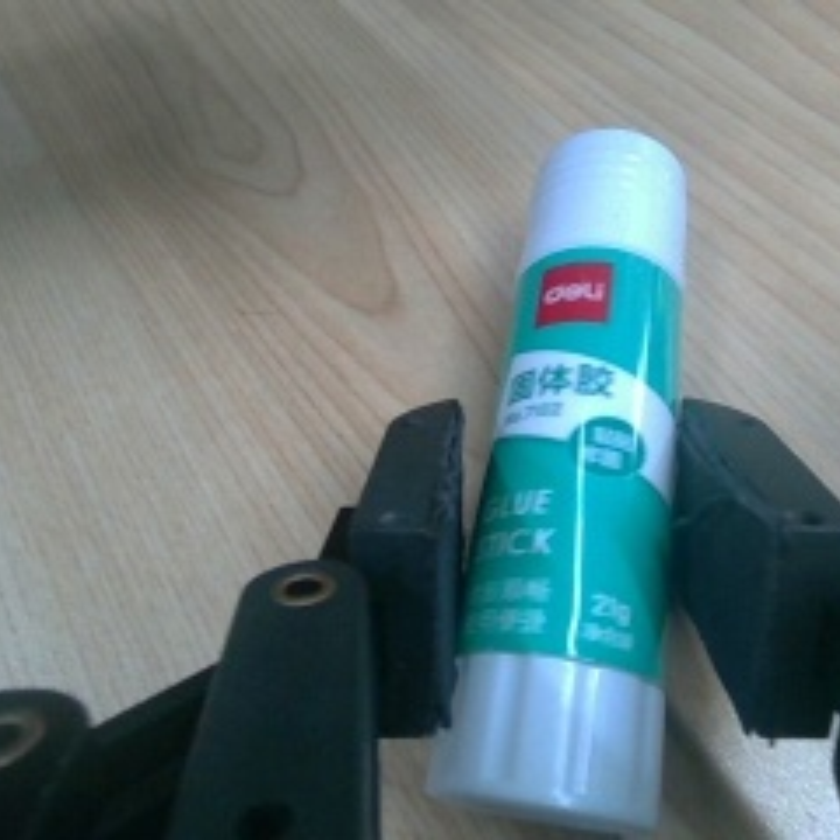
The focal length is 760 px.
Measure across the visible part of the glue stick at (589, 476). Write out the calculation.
True size: about 2.0 cm
Endpoints: (490, 459), (669, 491)
Apparent size = sqrt((669 - 490)^2 + (491 - 459)^2) = 182 px
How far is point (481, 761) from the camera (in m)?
0.07
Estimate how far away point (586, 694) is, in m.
0.07
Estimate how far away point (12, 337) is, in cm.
13.2
